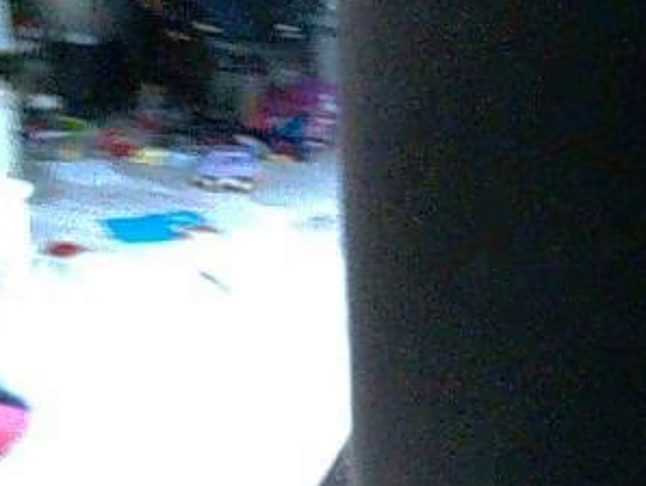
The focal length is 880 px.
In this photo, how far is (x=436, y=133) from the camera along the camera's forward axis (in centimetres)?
6.1

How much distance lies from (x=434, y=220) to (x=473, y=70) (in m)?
0.01

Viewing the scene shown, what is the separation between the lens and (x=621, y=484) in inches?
2.31

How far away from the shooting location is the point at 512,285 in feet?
0.19

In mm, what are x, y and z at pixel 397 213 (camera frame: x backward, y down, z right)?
(-64, -2, 6)

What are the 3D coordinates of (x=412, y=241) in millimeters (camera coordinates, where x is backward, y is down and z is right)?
(-64, 0, 7)

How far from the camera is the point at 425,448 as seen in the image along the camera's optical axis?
6.7 centimetres

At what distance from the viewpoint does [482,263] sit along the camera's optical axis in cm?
6.1

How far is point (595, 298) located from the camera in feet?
0.19

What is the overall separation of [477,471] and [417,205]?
2.0cm

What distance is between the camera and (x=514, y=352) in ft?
0.20

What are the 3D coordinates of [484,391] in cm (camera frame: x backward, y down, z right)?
(-6.2, 1.1, 1.2)

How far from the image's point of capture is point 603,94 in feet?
0.18

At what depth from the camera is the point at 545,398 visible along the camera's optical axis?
0.06m
